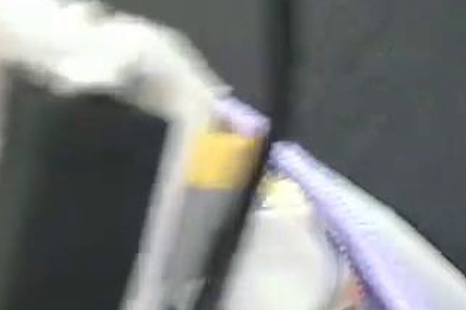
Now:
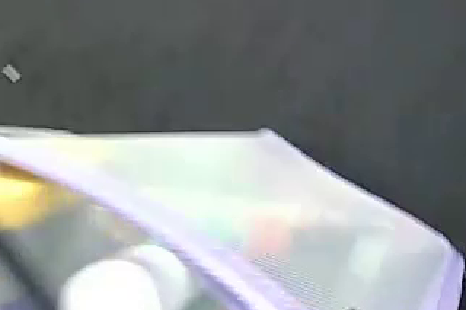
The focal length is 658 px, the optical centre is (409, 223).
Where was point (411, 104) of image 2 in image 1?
out of view
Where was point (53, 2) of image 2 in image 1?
hidden
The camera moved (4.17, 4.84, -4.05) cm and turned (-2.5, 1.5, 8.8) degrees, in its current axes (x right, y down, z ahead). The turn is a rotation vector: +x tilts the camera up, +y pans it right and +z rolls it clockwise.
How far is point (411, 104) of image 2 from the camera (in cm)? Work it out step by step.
In image 1: out of view, so can't triangulate
Estimated depth ≈ 36.5 cm
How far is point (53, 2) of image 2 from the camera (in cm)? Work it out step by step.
In image 1: hidden, so can't triangulate
Estimated depth ≈ 39.6 cm
